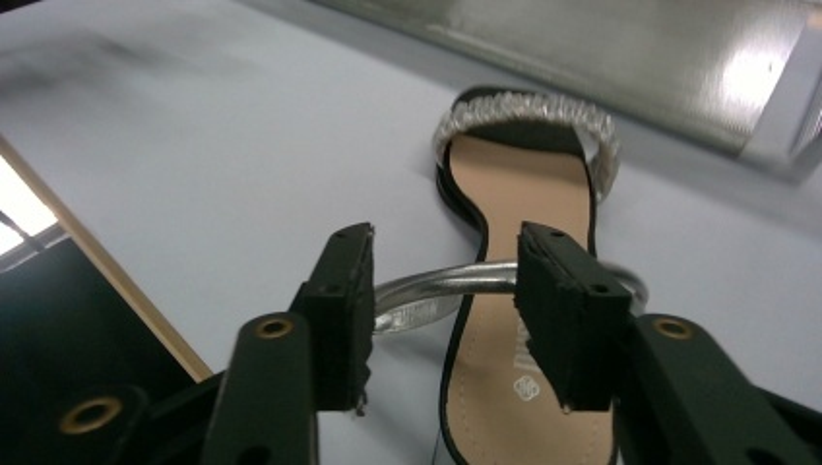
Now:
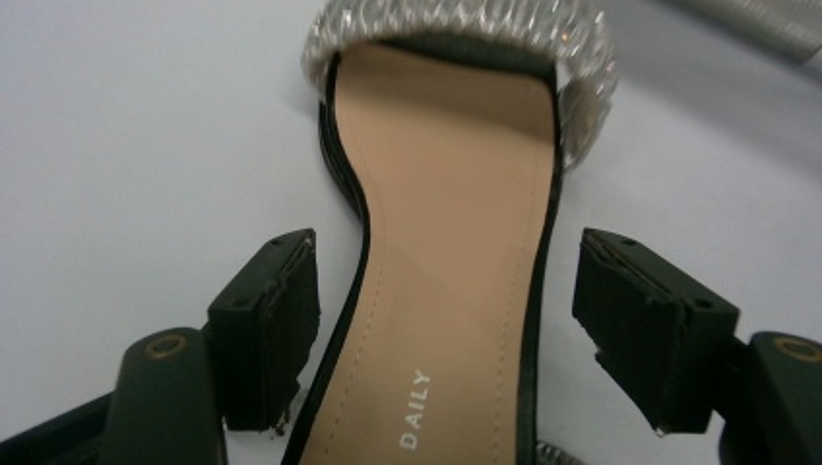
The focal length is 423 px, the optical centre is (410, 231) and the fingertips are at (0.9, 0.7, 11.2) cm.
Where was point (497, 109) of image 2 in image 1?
[551, 167]
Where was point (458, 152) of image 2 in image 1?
[532, 187]
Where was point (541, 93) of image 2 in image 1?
[577, 162]
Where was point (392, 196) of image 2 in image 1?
[497, 207]
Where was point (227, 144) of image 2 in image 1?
[374, 192]
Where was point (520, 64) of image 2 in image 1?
[562, 146]
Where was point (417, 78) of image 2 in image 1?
[503, 151]
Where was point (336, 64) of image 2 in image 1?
[449, 146]
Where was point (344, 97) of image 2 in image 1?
[456, 162]
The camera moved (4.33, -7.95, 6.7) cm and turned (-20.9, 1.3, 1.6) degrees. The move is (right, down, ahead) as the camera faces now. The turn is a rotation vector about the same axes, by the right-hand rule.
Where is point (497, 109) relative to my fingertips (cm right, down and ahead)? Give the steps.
Match in image 1: (551, 167)
Lens distortion: small
Corrected for the turn = (551, 167) rotated by (20.9, -1.3, -1.6) degrees = (554, -12)
Parallax in y = -12 - 109 = -121 px
Pixels from centre = -12 - 231 = -243 px
Depth = (focal length * move down - pixels from centre * move ahead) / parallax = (423 * (-7.95) - (-243) * 6.7) / (-121) = (-3362.85 - (-1628.1)) / (-121) = -1734.75 / (-121) = 14.3 cm
Right of the camera = (x - centre x) * depth / focal length = (497 - 410) * 14.3 / 423 = 2.9 cm
Down from the camera = (y - centre y) * depth / focal length = (109 - 231) * 14.3 / 423 = -4.1 cm
Offset = (right, down, depth) - fingertips = (2.9, -4.1, 14.3) - (0.9, 0.7, 11.2) = (2.0, -4.8, 3.1) cm
Would closing now pinch that exact spot? no
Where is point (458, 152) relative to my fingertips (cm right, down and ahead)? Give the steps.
Match in image 1: (532, 187)
Lens distortion: small
Corrected for the turn = (532, 187) rotated by (20.9, -1.3, -1.6) degrees = (531, 14)
Parallax in y = 14 - 152 = -138 px
Pixels from centre = 14 - 231 = -217 px
Depth = (focal length * move down - pixels from centre * move ahead) / parallax = (423 * (-7.95) - (-217) * 6.7) / (-138) = (-3362.85 - (-1453.9)) / (-138) = -1908.95 / (-138) = 13.8 cm
Right of the camera = (x - centre x) * depth / focal length = (458 - 410) * 13.8 / 423 = 1.6 cm
Down from the camera = (y - centre y) * depth / focal length = (152 - 231) * 13.8 / 423 = -2.6 cm
Offset = (right, down, depth) - fingertips = (1.6, -2.6, 13.8) - (0.9, 0.7, 11.2) = (0.7, -3.3, 2.6) cm
Would closing now pinch that exact spot? no
